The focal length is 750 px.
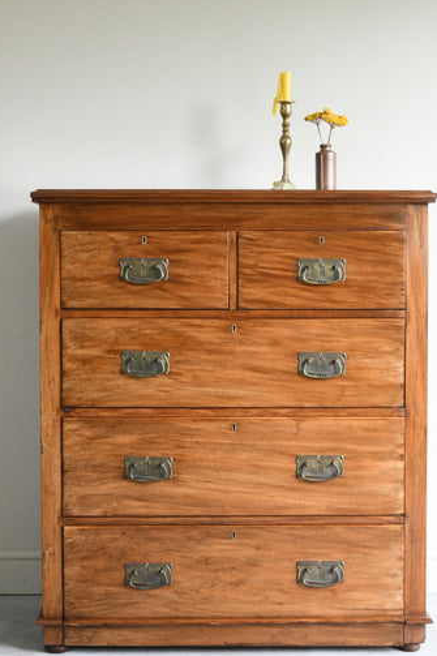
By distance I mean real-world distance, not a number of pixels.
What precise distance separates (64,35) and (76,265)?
1003 millimetres

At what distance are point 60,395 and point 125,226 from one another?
0.51 meters

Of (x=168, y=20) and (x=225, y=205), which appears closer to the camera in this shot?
(x=225, y=205)

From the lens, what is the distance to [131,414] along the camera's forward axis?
2130 millimetres

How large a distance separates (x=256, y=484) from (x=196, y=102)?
1.35m

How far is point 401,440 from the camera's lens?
214 centimetres

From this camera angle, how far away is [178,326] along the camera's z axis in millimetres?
2114

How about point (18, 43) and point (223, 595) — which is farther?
point (18, 43)

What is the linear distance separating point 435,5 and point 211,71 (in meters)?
0.82

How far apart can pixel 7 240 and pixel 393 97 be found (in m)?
1.46

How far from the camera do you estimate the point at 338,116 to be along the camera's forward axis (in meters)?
2.40

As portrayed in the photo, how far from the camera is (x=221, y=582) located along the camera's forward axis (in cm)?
214

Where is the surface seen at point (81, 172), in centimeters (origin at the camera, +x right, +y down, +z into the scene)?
(-48, -55, 264)

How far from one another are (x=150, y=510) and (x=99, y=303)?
60 cm

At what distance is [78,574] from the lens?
2.14 m

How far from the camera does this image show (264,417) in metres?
2.13

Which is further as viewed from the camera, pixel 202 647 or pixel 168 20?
pixel 168 20

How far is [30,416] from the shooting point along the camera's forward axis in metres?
2.69

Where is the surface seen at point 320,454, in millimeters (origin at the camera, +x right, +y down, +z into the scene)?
(288, 358, 2134)

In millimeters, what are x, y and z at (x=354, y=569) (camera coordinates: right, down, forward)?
(384, 683, 2145)

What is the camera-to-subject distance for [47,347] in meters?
2.12
